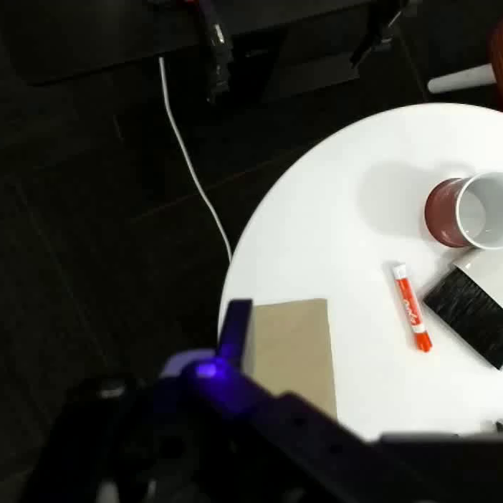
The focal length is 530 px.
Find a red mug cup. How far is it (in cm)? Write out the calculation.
Pixel: (477, 206)
Edge pixels: (477, 175), (477, 246)
Apparent span = 246 - 175 = 71 px
Physical span: about 9.0 cm
Distance = focal length * physical span / apparent span = 530 * 9.0 / 71 = 67.2 cm
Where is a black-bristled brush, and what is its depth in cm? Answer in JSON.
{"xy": [486, 298], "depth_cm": 67.9}
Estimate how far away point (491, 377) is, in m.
0.715
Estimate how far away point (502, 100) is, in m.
1.112
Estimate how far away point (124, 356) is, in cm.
131.5
